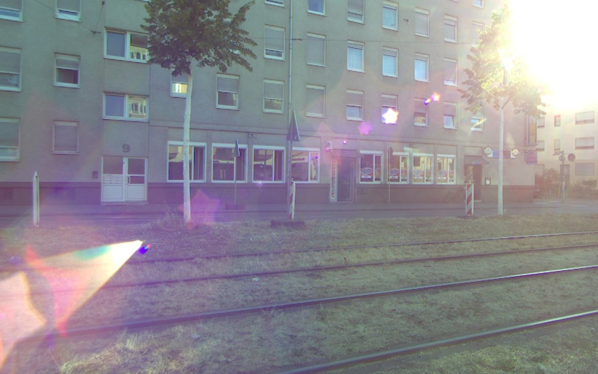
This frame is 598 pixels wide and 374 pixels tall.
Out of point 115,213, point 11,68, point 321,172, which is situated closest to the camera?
point 115,213

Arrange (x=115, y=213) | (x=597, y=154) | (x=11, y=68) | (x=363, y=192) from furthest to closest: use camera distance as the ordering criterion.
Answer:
(x=597, y=154), (x=363, y=192), (x=11, y=68), (x=115, y=213)

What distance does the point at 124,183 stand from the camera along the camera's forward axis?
744 inches

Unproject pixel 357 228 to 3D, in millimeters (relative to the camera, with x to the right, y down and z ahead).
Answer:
(1422, 979, 10619)

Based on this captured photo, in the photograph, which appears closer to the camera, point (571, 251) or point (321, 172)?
point (571, 251)

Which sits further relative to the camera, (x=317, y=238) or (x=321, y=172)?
(x=321, y=172)

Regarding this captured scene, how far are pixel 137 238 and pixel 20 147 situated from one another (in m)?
12.0

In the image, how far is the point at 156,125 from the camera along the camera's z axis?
63.1 feet

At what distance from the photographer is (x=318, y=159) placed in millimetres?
23425

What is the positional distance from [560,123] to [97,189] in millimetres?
51837

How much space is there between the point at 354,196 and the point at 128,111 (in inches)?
532

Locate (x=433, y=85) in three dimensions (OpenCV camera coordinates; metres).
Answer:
(8.56, -6.25, 27.22)

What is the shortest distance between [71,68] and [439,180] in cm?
2222

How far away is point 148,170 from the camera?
19171mm

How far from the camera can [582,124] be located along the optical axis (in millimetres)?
48894

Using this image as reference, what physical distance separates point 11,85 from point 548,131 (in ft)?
180

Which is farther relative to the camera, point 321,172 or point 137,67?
point 321,172

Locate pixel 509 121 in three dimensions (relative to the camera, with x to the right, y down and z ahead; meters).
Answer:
(14.98, -4.54, 30.73)

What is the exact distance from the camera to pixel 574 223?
1336 cm

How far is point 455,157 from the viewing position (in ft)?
92.9

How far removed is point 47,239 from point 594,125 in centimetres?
5513

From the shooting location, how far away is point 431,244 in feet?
29.5

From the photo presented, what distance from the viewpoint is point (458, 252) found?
26.9 ft
